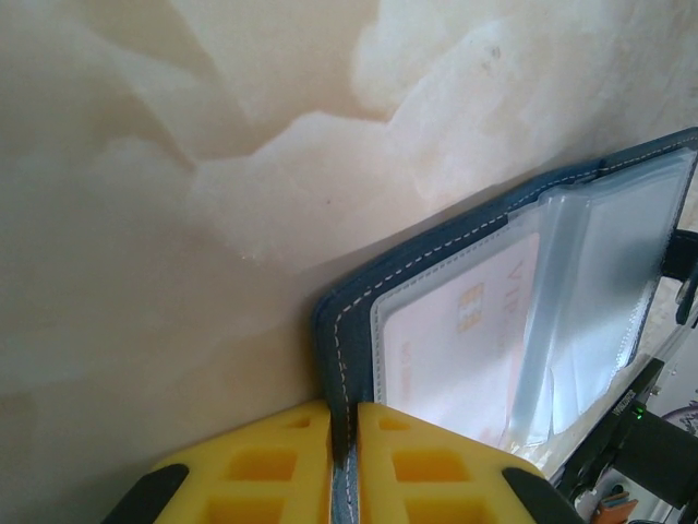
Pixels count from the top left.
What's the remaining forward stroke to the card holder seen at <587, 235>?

3.9 centimeters from the fingertips.

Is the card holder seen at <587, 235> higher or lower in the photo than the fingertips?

The card holder seen at <587, 235> is higher in the photo.

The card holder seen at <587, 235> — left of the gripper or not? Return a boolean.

False

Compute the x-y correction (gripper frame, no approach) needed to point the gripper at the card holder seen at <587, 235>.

You'd move 6.5 centimeters to the right and 2.9 centimeters up.

